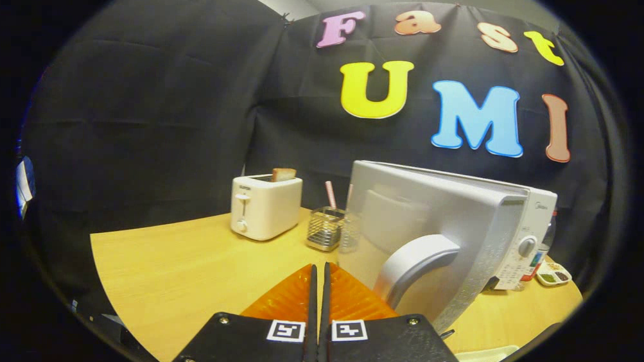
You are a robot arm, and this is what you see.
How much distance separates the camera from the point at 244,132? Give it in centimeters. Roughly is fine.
95 cm
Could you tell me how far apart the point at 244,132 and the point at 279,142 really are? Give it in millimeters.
198 mm
